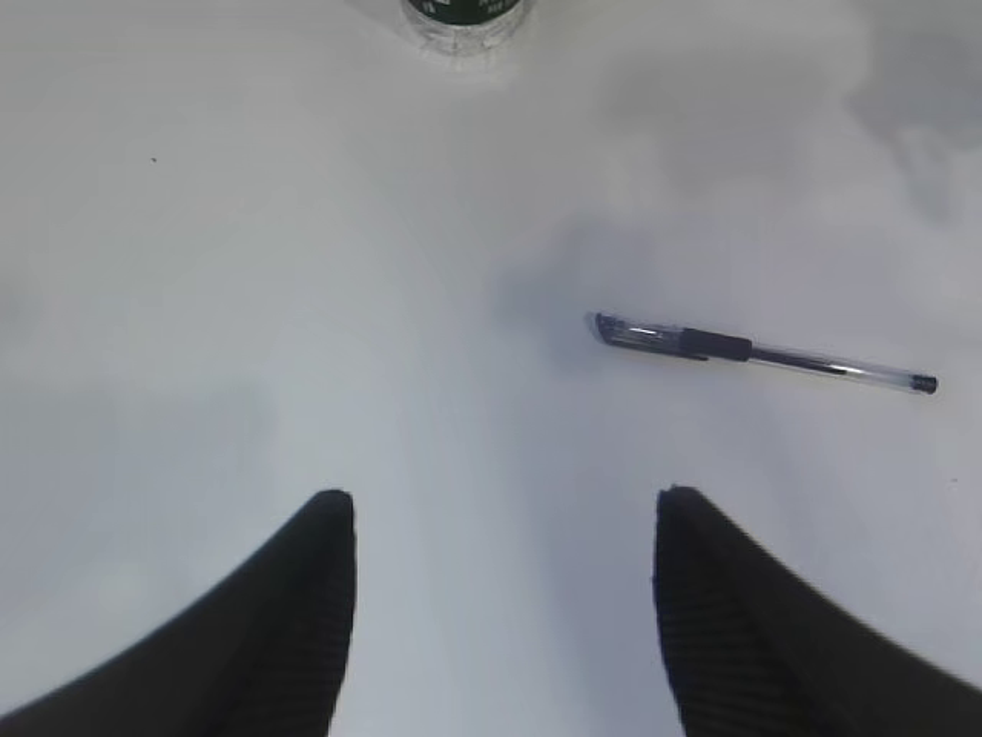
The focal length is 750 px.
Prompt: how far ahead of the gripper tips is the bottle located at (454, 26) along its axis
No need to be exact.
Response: 27 cm

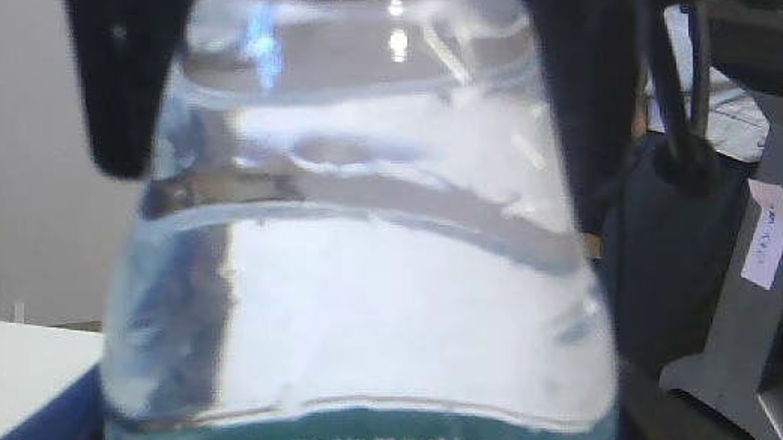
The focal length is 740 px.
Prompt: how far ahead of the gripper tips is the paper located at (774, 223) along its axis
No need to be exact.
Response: 28 cm

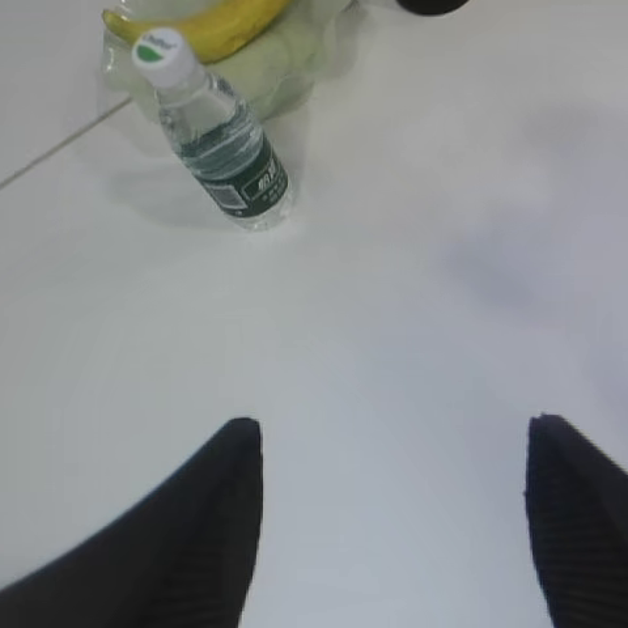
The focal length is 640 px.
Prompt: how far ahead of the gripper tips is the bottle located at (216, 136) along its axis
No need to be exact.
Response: 33 cm

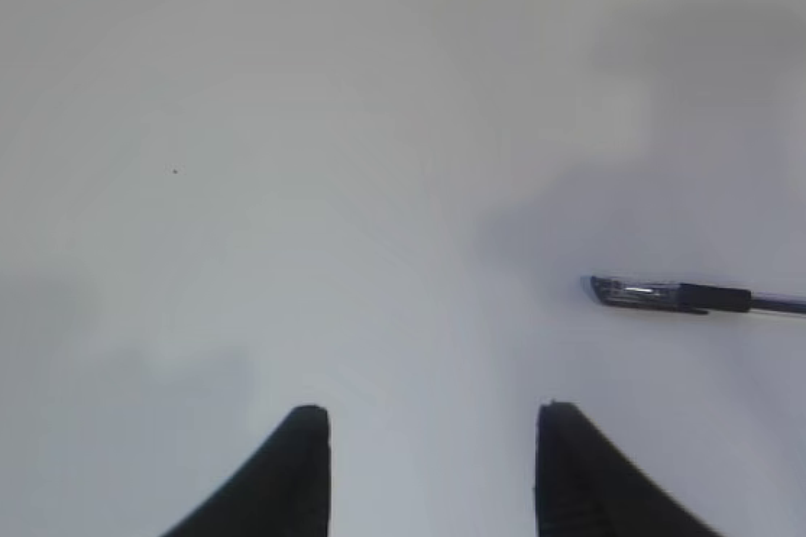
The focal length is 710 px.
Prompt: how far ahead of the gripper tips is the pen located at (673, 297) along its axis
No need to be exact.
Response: 19 cm

